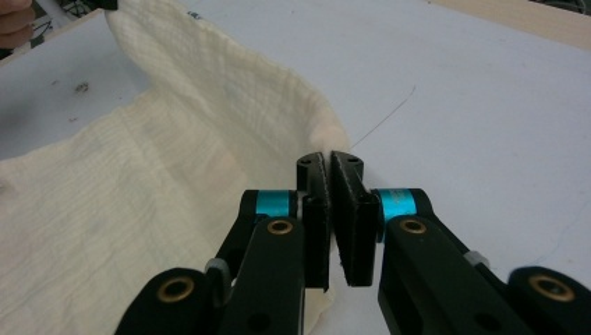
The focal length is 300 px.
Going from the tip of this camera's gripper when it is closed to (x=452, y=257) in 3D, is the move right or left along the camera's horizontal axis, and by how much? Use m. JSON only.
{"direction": "right", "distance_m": 0.021}

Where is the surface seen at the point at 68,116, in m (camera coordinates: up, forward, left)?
(0.054, 0.324, 0.244)

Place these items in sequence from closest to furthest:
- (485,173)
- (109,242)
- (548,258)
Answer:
(548,258)
(485,173)
(109,242)

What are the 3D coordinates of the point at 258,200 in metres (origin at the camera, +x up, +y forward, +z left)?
(-0.009, 0.084, 0.010)

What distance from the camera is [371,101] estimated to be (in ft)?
0.82

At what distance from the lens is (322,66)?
0.29m

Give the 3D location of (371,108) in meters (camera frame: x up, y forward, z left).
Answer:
(0.047, 0.245, -0.062)

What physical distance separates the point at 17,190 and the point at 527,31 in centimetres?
47.3

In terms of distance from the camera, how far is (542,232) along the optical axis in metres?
0.17

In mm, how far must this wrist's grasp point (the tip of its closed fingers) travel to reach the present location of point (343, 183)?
24

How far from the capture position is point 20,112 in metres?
0.35

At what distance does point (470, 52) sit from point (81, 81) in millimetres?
419

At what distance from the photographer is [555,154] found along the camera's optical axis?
19.2cm

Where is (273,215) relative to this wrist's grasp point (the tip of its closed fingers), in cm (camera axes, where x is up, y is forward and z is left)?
(-0.6, -3.1, 1.4)

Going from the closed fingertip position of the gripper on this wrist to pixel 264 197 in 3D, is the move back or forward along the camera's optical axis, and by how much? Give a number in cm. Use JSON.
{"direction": "back", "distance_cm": 2.8}

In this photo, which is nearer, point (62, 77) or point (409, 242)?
point (409, 242)

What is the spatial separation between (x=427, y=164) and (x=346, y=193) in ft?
0.47

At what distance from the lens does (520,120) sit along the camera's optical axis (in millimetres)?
211

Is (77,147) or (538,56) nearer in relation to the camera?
(538,56)

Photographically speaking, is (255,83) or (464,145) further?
(464,145)

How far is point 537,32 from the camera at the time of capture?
0.26 m

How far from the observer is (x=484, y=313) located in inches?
1.80

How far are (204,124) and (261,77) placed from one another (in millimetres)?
105

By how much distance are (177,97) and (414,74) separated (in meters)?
0.21

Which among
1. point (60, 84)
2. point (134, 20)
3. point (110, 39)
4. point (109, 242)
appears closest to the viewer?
point (109, 242)

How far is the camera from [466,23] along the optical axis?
11.07 inches

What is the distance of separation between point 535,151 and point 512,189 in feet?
0.11
